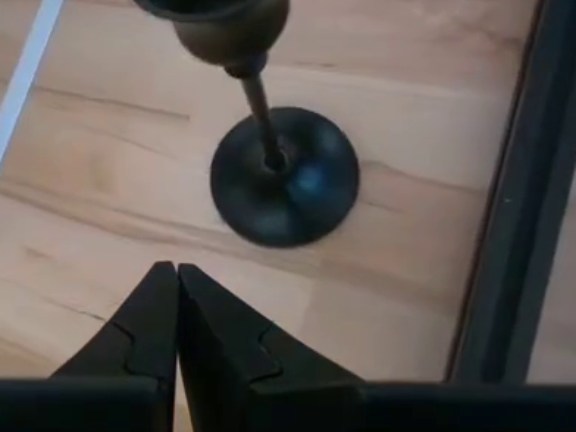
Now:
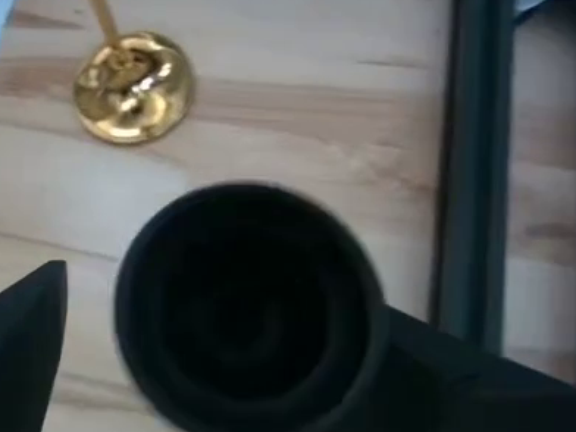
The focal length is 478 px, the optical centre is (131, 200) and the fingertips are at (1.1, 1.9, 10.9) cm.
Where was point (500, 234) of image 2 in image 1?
out of view
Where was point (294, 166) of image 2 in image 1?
[371, 27]
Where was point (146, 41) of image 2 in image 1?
out of view
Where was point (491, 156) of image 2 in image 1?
out of view
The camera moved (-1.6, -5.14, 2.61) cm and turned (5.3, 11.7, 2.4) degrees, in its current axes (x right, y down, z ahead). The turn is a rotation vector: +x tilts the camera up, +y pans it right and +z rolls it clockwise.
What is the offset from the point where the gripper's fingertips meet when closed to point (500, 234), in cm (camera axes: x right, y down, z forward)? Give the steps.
In image 1: out of view, so can't triangulate
Depth by eye ≈ 19.7 cm
Right of the camera ≈ 15.4 cm
Down from the camera ≈ 1.4 cm
Offset = (right, down, depth) − fingertips = (15.4, 1.4, 19.7) − (1.1, 1.9, 10.9) = (14.3, -0.5, 8.8) cm
Would the fingertips close on that exact spot? no
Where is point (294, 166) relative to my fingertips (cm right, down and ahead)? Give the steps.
In image 1: (371, 27)
Lens distortion: small
Corrected for the turn = (371, 27) rotated by (-5.3, -11.7, -2.4) degrees = (248, 79)
Shift in y = 79 − 166 = -87 px
Pixels from centre = 79 − 200 = -121 px
Depth = (focal length × move down − pixels from centre × move ahead) ÷ shift = (478 × (-5.14) − (-121) × 2.61) ÷ (-87) = (-2456.92 − (-315.81)) ÷ (-87) = -2141.11 ÷ (-87) = 24.6 cm
Right of the camera = (x − centre x) × depth ÷ focal length = (294 − 131) × 24.6 ÷ 478 = 8.4 cm
Down from the camera = (y − centre y) × depth ÷ focal length = (166 − 200) × 24.6 ÷ 478 = -1.7 cm
Offset = (right, down, depth) − fingertips = (8.4, -1.7, 24.6) − (1.1, 1.9, 10.9) = (7.3, -3.6, 13.7) cm
Would the fingertips close on that exact spot? no
